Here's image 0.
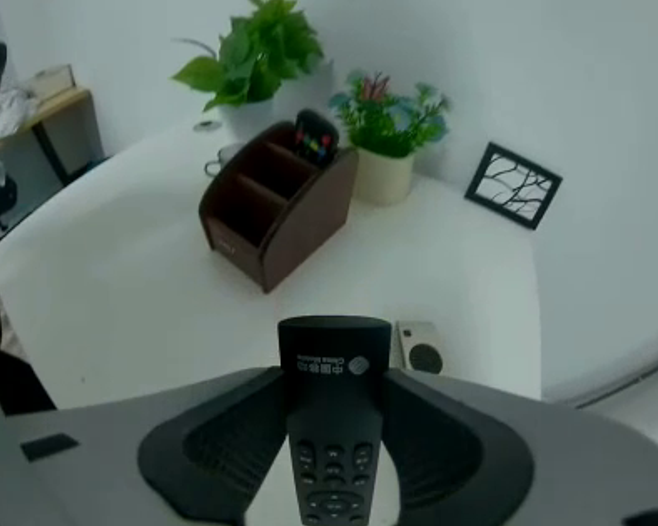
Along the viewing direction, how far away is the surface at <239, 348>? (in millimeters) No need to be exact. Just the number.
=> 236
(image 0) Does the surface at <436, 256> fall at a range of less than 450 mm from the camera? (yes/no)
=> Yes
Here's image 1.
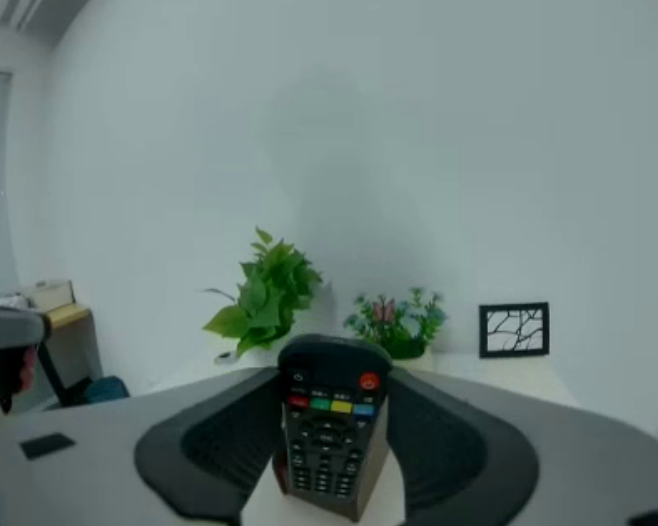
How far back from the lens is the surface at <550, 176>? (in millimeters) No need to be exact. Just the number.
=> 383
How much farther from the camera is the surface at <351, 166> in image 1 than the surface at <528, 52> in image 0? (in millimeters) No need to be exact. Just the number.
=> 260
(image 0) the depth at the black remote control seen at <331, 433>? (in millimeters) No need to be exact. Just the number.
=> 100
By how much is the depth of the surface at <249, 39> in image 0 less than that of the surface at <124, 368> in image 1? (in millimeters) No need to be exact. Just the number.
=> 798
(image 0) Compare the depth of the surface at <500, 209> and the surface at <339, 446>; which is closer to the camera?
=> surface at <339, 446>
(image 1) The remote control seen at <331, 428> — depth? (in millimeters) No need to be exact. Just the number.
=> 107
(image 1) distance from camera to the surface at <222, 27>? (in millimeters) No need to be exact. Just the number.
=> 513
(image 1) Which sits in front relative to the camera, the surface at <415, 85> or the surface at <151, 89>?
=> surface at <415, 85>
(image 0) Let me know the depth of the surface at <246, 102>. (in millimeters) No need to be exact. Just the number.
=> 362
